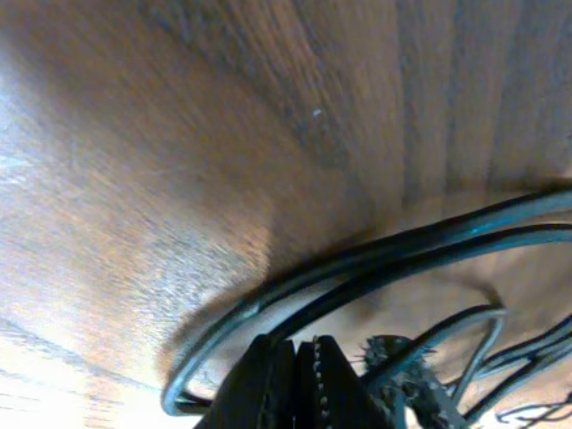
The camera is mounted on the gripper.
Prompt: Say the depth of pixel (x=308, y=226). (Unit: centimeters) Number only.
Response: 7.7

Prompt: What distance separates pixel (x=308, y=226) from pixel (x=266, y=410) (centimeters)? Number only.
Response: 3.1

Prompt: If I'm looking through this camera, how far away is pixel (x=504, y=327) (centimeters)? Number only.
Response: 18.2

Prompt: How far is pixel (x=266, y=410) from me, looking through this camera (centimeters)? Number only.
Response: 6.8

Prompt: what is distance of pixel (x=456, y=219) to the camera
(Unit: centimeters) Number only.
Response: 8.6

